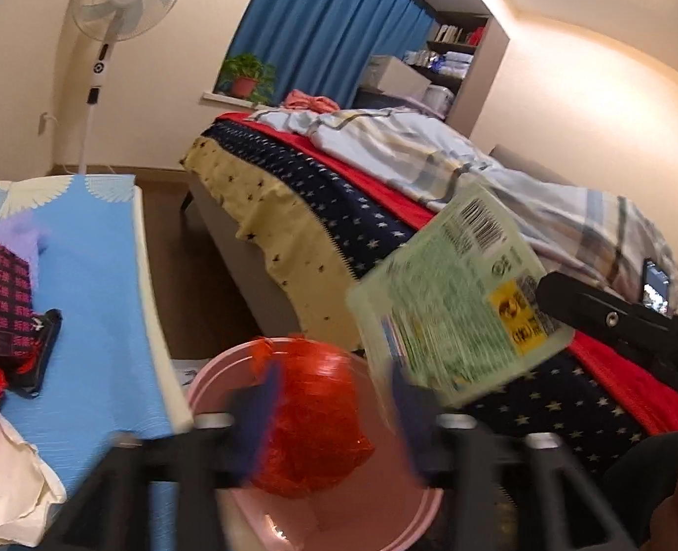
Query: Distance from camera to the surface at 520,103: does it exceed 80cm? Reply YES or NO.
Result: YES
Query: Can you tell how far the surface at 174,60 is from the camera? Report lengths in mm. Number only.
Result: 1006
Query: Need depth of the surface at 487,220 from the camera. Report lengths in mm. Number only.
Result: 137
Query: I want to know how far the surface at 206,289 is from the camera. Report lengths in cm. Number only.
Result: 84.7
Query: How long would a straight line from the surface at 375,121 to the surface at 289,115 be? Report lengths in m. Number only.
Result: 0.303
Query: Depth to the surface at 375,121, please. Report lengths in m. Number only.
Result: 0.622
